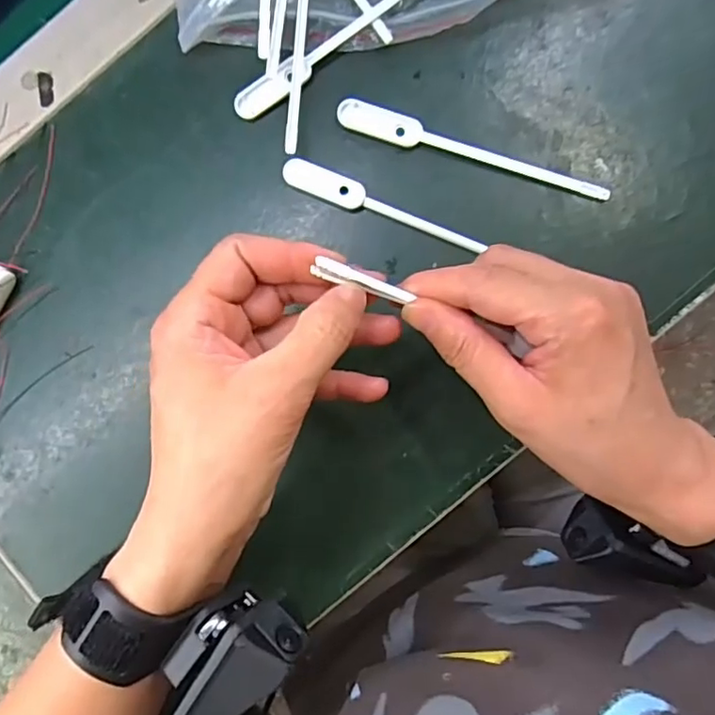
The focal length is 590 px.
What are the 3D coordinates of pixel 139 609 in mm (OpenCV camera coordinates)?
(-79, 91, 215)

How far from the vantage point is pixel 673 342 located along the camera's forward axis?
1002 millimetres

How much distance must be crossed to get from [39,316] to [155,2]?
0.18m

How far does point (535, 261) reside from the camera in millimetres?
245

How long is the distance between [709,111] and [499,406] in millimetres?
201

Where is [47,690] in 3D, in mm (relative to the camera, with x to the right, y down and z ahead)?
(-124, 133, 238)

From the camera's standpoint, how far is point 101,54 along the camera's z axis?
0.32 m

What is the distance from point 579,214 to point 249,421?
208 millimetres

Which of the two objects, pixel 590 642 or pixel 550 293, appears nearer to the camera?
pixel 550 293

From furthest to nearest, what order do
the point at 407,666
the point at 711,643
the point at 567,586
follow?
the point at 567,586 → the point at 407,666 → the point at 711,643

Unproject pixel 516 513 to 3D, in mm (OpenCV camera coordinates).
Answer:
(126, 124, 473)

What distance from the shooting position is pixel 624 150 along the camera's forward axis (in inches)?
12.11

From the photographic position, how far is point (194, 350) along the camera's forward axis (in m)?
0.22

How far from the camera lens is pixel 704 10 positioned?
30.7cm

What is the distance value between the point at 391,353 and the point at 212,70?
0.589 ft

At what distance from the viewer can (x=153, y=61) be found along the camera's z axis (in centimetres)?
32.2

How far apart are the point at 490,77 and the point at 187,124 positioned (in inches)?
6.43

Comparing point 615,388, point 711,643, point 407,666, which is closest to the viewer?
point 615,388

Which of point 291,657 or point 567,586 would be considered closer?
point 291,657

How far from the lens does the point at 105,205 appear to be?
322 mm

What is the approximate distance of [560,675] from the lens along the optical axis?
257mm

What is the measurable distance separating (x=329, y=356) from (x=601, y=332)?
101 mm

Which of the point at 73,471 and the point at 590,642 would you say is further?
the point at 73,471
